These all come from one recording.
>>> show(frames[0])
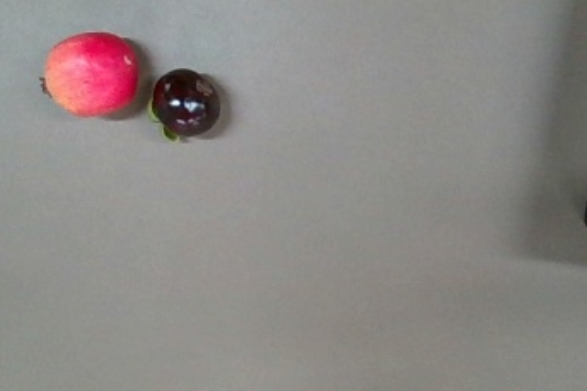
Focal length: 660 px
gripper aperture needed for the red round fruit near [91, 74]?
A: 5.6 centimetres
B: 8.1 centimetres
B
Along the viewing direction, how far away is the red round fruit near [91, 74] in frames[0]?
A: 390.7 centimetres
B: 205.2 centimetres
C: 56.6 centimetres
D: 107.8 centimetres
C
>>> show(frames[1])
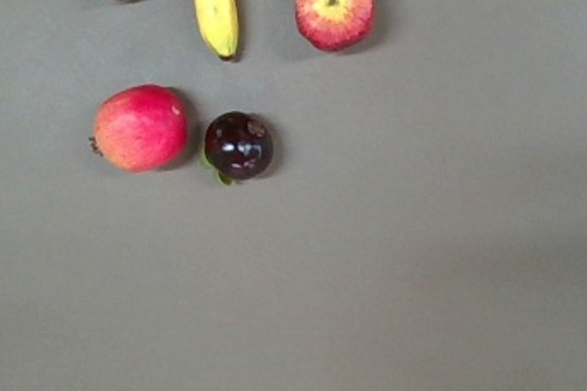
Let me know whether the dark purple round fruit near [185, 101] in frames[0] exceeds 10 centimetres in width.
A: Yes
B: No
B
